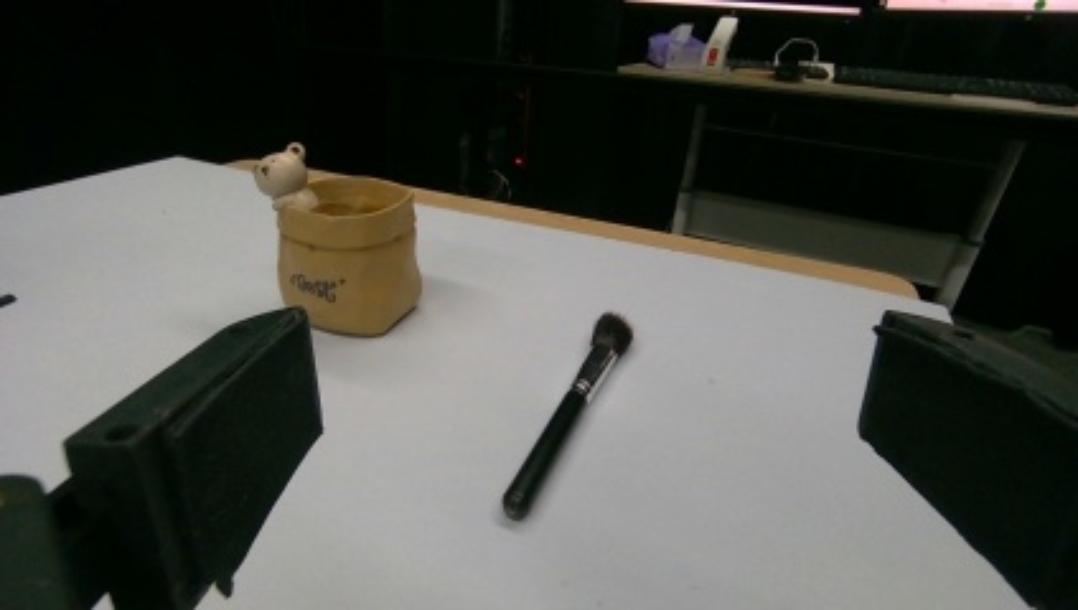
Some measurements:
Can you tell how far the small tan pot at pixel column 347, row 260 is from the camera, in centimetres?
30.2 cm
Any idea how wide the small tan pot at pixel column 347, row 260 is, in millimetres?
75 mm
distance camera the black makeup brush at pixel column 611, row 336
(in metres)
0.311 m
